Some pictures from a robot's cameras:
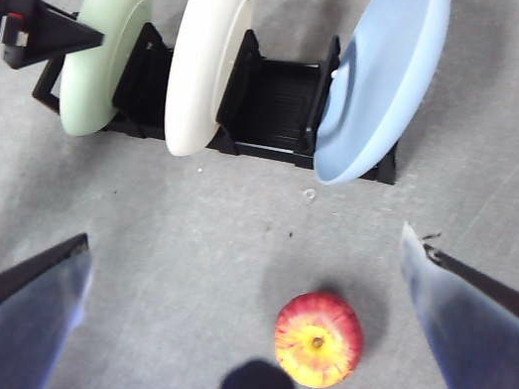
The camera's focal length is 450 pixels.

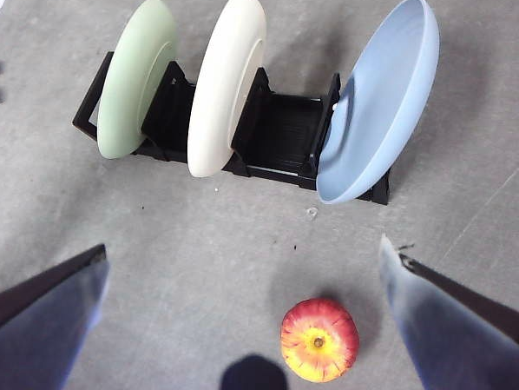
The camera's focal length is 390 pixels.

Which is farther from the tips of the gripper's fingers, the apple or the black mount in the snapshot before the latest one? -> black mount
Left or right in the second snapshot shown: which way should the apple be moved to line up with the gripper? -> left
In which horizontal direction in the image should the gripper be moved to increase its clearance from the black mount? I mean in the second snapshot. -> left
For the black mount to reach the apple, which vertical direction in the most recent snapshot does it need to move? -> down
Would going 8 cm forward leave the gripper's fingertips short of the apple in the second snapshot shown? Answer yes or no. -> yes
